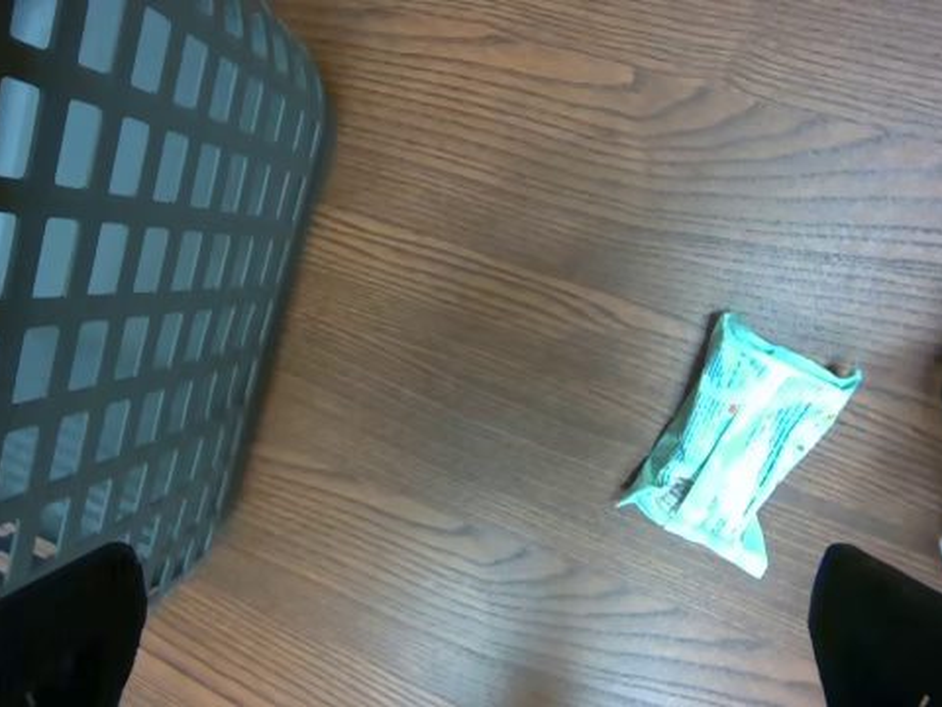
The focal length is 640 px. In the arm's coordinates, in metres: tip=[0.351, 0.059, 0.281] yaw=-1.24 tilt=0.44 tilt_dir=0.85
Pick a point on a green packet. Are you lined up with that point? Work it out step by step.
Green packet: pixel (758, 413)
Going straight down, the gripper lands at: (574, 375)
Offset right in the image ≈ 0.099 m
Offset up in the image ≈ -0.016 m
Image right, in the arm's axes = (cos(yaw), sin(yaw)) = (cos(-1.24), sin(-1.24)) = (0.325, -0.946)
Image up, in the arm's axes = (-sin(yaw), cos(yaw)) = (0.946, 0.325)
Move = offset right × image right + offset up × image up = 0.099 × (0.325, -0.946) + (-0.016) × (0.946, 0.325) = (0.017, -0.099) m
New position = tip + move = (0.351, 0.059) + (0.017, -0.099) = (0.368, -0.040) m
Length of the move = √(0.017² + (-0.099)²) = 0.100 m
Lined up (within 0.02 m)? 0.100 ≥ 0.02, so no
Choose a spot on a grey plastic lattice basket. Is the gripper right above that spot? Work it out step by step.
Grey plastic lattice basket: pixel (116, 126)
Going straight down, the gripper lands at: (574, 375)
Offset right in the image ≈ -0.138 m
Offset up in the image ≈ 0.098 m
Image right, in the arm's axes = (cos(yaw), sin(yaw)) = (cos(-1.24), sin(-1.24)) = (0.325, -0.946)
Image up, in the arm's axes = (-sin(yaw), cos(yaw)) = (0.946, 0.325)
Move = offset right × image right + offset up × image up = -0.138 × (0.325, -0.946) + 0.098 × (0.946, 0.325) = (0.048, 0.162) m
New position = tip + move = (0.351, 0.059) + (0.048, 0.162) = (0.399, 0.221) m
Length of the move = √(0.048² + 0.162²) = 0.169 m
Lined up (within 0.02 m)? 0.169 ≥ 0.02, so no
